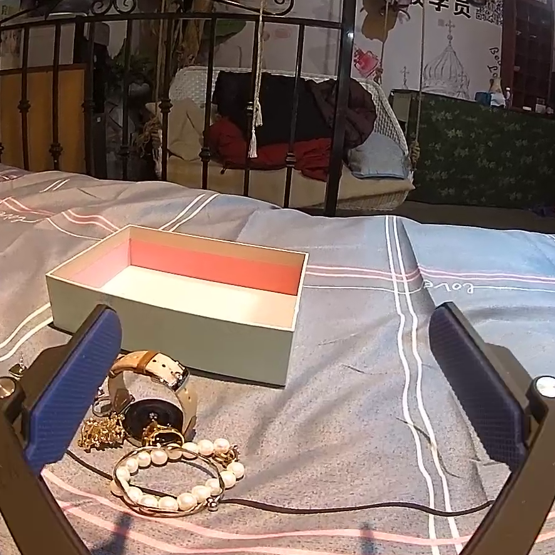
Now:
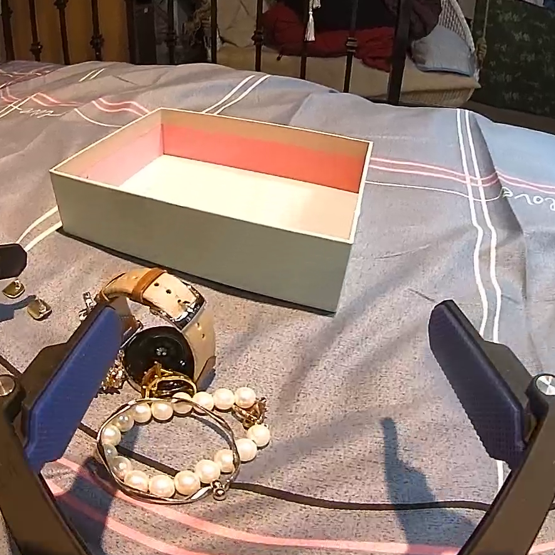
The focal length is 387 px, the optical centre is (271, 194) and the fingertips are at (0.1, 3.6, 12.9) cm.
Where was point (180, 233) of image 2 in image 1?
[157, 328]
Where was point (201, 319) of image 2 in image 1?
[187, 386]
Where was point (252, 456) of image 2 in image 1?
[233, 484]
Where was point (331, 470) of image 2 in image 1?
[293, 487]
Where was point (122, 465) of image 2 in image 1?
[134, 492]
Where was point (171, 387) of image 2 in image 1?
[164, 440]
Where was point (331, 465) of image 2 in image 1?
[292, 484]
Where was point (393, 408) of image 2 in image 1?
[335, 446]
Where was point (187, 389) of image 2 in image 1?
[177, 441]
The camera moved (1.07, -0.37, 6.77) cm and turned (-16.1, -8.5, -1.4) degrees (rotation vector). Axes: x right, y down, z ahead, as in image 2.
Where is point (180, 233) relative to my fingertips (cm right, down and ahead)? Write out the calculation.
Same point in image 1: (157, 328)
Lens distortion: too large to triangulate
Depth ≈ 21.2 cm
Right of the camera = (x − centre x) × depth / focal length = (180 − 271) × 21.2 / 387 = -5.0 cm
Down from the camera = (y − centre y) × depth / focal length = (233 − 194) × 21.2 / 387 = 2.1 cm
Offset = (right, down, depth) − fingertips = (-5.0, 2.1, 21.2) − (0.1, 3.6, 12.9) = (-5.1, -1.5, 8.3) cm
Would closing now pinch that exact spot? no
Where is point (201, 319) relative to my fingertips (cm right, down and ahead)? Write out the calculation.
Same point in image 1: (187, 386)
Lens distortion: too large to triangulate
Depth ≈ 14.7 cm
Right of the camera ≈ -2.8 cm
Down from the camera ≈ 5.0 cm
Offset = (right, down, depth) − fingertips = (-2.8, 5.0, 14.7) − (0.1, 3.6, 12.9) = (-2.9, 1.4, 1.8) cm
Would closing now pinch that exact spot? maybe
